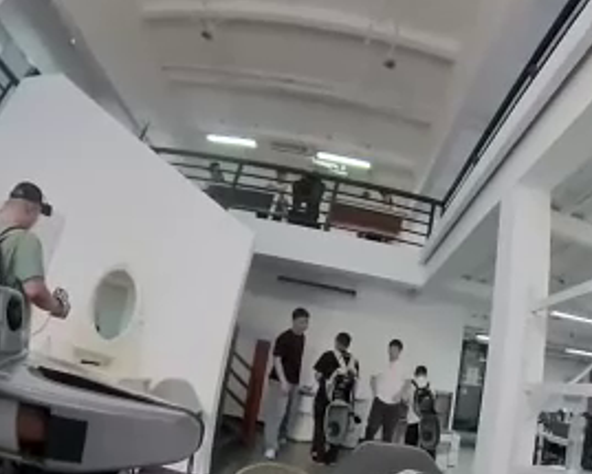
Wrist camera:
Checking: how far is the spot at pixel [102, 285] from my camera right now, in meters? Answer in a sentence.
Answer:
The spot at pixel [102, 285] is at a depth of 2.76 m.
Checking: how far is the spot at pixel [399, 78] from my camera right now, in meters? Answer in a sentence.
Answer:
The spot at pixel [399, 78] is at a depth of 5.31 m.
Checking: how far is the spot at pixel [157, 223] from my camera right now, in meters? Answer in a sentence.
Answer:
The spot at pixel [157, 223] is at a depth of 2.92 m.
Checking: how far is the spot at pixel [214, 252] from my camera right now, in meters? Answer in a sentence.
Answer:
The spot at pixel [214, 252] is at a depth of 2.83 m.
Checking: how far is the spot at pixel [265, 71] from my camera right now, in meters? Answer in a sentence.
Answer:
The spot at pixel [265, 71] is at a depth of 6.21 m.
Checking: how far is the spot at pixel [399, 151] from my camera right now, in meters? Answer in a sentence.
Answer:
The spot at pixel [399, 151] is at a depth of 6.89 m.
